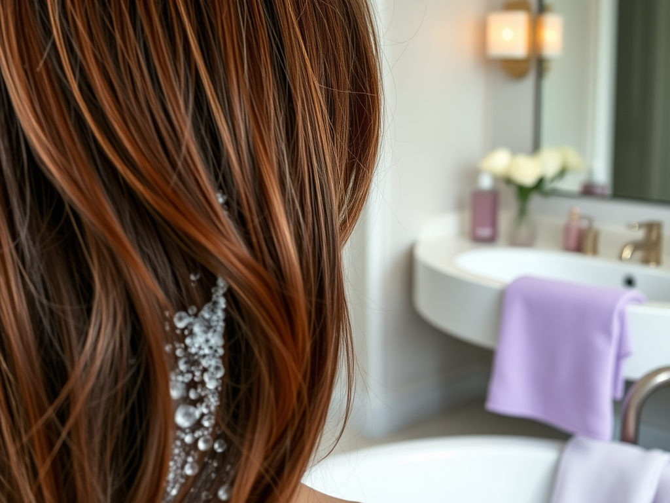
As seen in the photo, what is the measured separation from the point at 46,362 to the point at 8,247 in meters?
0.07

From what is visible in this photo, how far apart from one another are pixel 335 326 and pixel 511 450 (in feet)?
2.96

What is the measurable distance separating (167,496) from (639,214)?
1778mm

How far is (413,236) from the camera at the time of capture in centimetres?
213

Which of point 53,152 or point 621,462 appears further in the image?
point 621,462

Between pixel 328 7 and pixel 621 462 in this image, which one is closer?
pixel 328 7

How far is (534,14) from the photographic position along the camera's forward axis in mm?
2107

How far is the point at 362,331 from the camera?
211 cm

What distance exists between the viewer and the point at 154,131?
1.15ft

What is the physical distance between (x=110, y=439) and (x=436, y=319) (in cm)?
151

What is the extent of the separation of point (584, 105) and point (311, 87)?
5.95ft

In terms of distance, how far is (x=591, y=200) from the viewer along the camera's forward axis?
2020mm

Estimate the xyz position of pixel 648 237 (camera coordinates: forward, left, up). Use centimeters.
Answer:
(178, -81, 4)

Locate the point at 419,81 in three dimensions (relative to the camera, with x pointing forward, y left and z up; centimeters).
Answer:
(205, -25, 50)

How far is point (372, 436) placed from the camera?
2182 millimetres

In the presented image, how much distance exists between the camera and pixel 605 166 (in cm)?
200

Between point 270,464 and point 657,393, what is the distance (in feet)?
5.08

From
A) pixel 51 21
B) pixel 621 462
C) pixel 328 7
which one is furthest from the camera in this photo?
pixel 621 462

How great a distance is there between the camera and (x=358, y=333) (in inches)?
82.4

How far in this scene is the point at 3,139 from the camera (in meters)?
0.35

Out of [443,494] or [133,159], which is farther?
[443,494]

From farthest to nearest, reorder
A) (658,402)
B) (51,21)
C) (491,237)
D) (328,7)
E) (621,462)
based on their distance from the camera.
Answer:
1. (491,237)
2. (658,402)
3. (621,462)
4. (328,7)
5. (51,21)

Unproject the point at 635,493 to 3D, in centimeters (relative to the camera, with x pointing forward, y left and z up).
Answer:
(105, -46, -37)
